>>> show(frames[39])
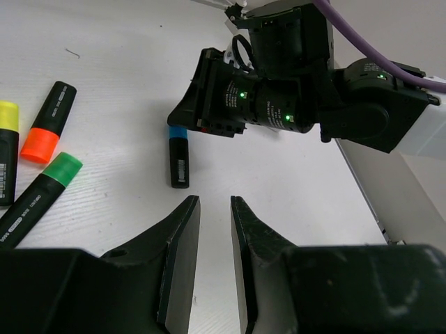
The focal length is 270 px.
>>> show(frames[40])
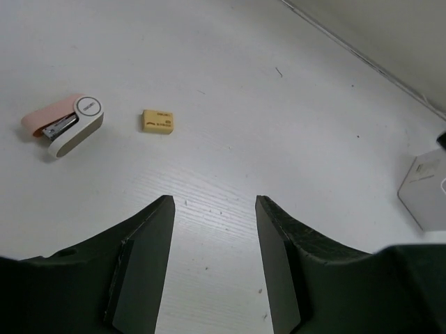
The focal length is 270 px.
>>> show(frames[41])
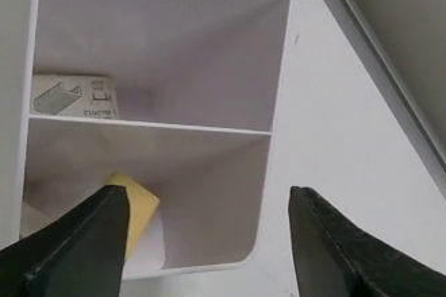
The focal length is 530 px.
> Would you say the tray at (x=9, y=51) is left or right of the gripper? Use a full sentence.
To bring the tool in line with the tray at (x=9, y=51), nudge it left.
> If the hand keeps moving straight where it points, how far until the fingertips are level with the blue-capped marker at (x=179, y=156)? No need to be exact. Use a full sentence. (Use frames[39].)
In the gripper's forward direction, the gap from the tips to the blue-capped marker at (x=179, y=156) measures 6 inches.
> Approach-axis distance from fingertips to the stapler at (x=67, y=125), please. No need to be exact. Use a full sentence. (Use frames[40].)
Depth-wise, along the approach, the stapler at (x=67, y=125) lies in front of the fingers by 4 inches.
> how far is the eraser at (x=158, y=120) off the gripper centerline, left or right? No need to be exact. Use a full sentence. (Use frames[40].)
Centering the tool tip on the eraser at (x=158, y=120) calls for a sideways translation of 3 inches left.
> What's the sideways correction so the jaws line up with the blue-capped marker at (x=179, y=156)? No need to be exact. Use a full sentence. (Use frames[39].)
Laterally, the blue-capped marker at (x=179, y=156) lies away from the gripper tips by 2 inches left.
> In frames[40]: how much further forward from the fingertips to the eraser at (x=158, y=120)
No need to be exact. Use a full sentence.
Looking down the gripper's axis, the fingertips are behind the eraser at (x=158, y=120) by 6 inches.
